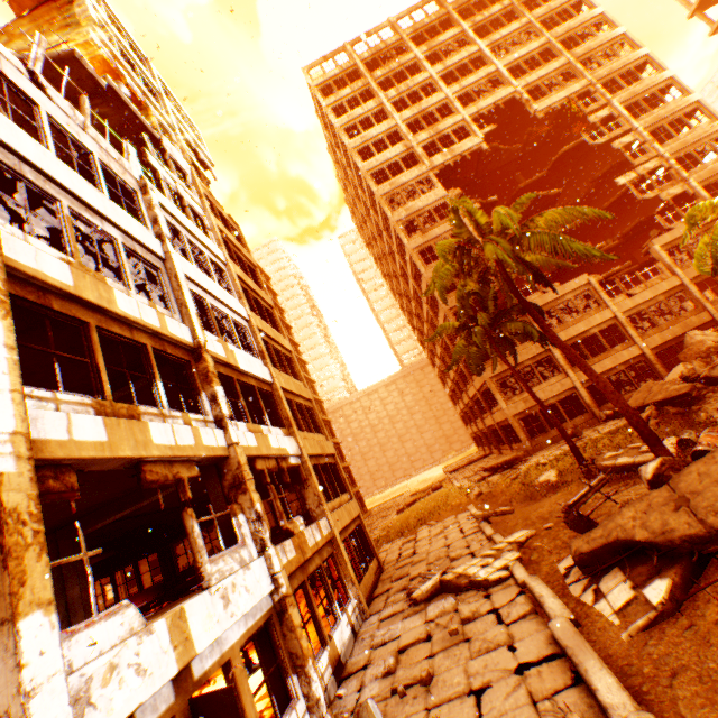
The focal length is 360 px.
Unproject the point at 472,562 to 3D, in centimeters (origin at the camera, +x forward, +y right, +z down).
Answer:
(1119, 355, 635)

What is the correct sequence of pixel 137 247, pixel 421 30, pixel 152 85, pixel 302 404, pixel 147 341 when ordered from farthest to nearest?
1. pixel 421 30
2. pixel 152 85
3. pixel 302 404
4. pixel 137 247
5. pixel 147 341

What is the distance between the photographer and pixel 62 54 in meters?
12.0

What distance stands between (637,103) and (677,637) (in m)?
41.0

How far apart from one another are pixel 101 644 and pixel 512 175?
44274mm

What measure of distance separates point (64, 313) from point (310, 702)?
852 centimetres

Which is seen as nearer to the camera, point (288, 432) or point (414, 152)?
point (288, 432)

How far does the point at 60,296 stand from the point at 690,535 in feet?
37.0

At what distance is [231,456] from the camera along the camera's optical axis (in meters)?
8.53

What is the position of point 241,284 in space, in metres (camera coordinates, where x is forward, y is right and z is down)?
(17.12, -5.59, -3.56)

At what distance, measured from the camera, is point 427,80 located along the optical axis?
33.4 m

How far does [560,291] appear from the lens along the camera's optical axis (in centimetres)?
2625

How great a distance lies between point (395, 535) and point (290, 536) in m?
15.3

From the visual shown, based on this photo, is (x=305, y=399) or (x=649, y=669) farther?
(x=305, y=399)

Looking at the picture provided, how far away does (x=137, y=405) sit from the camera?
21.5 feet

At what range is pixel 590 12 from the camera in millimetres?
31734

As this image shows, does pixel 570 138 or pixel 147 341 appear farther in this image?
pixel 570 138

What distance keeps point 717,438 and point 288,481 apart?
1091 cm

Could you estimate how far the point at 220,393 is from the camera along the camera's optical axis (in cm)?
916

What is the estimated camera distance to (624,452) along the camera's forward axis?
1406 centimetres

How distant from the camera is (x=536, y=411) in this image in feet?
80.9

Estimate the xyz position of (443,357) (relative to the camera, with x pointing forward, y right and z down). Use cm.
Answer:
(3978, 939, -19)

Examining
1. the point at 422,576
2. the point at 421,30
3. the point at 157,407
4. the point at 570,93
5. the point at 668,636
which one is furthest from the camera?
the point at 421,30
